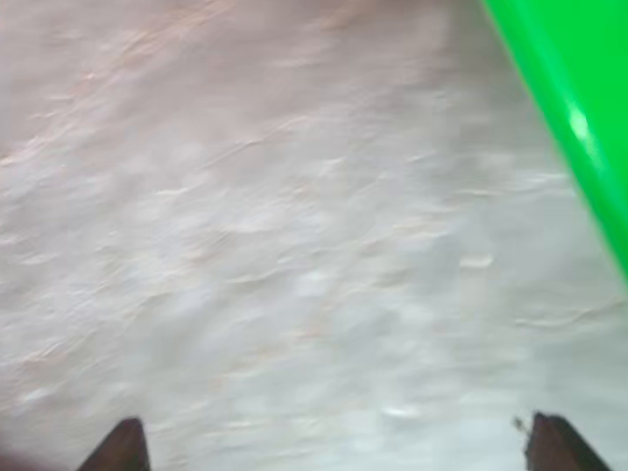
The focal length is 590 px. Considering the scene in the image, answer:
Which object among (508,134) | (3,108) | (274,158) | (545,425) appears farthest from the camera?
(3,108)

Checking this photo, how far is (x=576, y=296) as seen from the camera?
154mm

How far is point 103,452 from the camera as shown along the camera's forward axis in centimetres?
9.4

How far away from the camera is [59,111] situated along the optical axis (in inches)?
7.81

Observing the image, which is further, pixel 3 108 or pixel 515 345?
pixel 3 108

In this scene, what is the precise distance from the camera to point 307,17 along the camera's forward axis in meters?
0.167

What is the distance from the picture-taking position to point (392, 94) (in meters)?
0.162

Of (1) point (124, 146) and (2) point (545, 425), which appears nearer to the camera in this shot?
(2) point (545, 425)

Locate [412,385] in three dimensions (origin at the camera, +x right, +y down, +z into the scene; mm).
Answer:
(27, 37, 170)

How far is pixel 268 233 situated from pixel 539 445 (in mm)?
98

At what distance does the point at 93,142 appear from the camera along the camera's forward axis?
195 mm

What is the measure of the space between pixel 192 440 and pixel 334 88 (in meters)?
0.108

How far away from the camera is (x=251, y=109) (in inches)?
6.93

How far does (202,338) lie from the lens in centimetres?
18.9

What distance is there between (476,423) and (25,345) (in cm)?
14.7

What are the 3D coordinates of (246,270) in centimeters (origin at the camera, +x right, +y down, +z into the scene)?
(-2.0, 0.8, 18.2)

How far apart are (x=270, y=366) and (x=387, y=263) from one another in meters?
0.046
